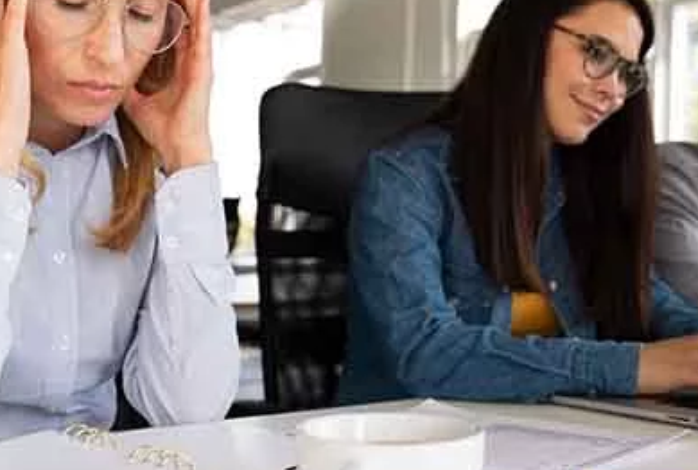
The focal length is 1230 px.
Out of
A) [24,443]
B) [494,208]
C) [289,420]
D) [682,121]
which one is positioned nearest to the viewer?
[24,443]

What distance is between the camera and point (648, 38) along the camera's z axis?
1.78 meters

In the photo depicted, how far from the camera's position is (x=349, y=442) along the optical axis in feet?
1.97

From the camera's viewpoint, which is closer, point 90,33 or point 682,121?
point 90,33

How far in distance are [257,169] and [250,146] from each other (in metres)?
0.14

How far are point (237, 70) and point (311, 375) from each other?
433cm

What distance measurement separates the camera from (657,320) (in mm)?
1718

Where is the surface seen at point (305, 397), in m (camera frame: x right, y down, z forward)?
(-0.06, 0.24, 1.81)

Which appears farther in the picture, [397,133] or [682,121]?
[682,121]

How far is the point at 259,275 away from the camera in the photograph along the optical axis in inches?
71.3

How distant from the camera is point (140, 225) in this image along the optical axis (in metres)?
1.25

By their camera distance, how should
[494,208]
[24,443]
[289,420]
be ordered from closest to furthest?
[24,443] → [289,420] → [494,208]

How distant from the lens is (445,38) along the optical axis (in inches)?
293

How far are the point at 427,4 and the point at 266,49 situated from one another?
1057mm

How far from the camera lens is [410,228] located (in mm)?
1530

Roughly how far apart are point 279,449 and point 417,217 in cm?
70

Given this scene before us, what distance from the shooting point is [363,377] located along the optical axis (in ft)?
5.33

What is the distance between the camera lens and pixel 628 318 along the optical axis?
1.66m

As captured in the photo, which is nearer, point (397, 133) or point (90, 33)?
point (90, 33)

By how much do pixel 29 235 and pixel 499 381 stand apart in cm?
50

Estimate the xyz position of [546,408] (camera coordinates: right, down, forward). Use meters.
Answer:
(0.20, 0.18, 1.26)

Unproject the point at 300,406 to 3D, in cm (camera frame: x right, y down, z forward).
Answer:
(-7, 25, 180)

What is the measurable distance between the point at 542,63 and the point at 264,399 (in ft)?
2.11
